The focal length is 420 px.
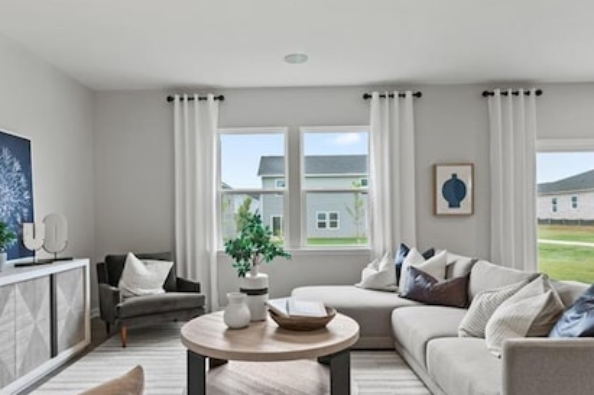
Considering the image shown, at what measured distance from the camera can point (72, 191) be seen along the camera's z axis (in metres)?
4.38

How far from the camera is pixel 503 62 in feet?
13.9

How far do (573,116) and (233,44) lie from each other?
389cm

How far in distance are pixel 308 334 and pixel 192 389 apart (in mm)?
707

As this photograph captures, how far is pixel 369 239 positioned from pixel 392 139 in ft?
3.78

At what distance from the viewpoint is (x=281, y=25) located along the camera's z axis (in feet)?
10.8

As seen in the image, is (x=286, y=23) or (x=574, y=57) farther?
(x=574, y=57)

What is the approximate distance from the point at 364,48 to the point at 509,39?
1200 mm

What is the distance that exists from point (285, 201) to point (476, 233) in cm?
222

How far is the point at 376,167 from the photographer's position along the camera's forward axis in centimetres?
478

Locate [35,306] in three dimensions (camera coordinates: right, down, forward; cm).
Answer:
(-179, 74, 279)

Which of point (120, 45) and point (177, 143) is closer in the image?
point (120, 45)

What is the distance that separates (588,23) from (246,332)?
11.4 ft

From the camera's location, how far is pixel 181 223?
4738mm

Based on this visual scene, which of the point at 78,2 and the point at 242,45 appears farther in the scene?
the point at 242,45

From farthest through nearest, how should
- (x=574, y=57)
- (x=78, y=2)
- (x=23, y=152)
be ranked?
(x=574, y=57)
(x=23, y=152)
(x=78, y=2)

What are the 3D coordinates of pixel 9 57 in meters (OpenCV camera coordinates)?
(-2.36, -1.14, 3.45)

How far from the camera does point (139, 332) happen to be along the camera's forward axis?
4.08 meters

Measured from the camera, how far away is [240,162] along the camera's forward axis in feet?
16.2

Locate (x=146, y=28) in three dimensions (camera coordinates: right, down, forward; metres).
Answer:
(-1.17, -1.30, 3.31)

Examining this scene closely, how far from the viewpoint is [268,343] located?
2258mm

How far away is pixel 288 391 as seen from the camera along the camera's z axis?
2583 millimetres

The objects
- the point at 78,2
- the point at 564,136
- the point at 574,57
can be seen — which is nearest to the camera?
the point at 78,2
